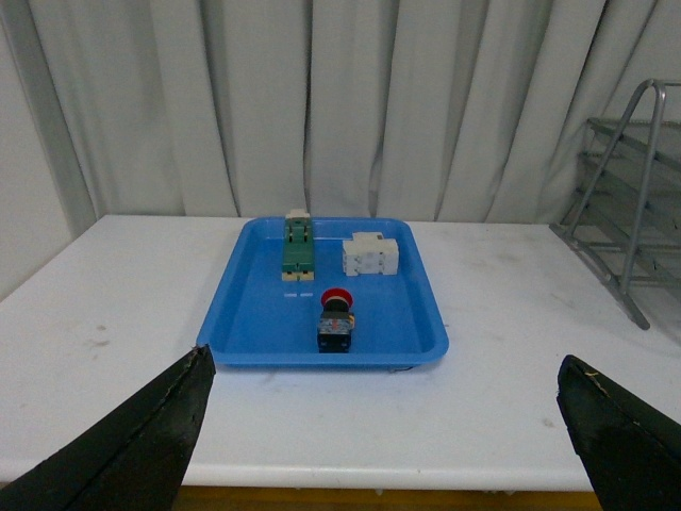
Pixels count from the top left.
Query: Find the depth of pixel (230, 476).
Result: The depth of pixel (230, 476) is 35.0 cm.
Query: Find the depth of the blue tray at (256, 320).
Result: The depth of the blue tray at (256, 320) is 51.5 cm.
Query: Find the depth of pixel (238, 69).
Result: The depth of pixel (238, 69) is 61.0 cm.
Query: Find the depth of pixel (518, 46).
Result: The depth of pixel (518, 46) is 59.9 cm.
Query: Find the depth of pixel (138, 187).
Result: The depth of pixel (138, 187) is 72.5 cm.
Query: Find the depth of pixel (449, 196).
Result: The depth of pixel (449, 196) is 71.8 cm.
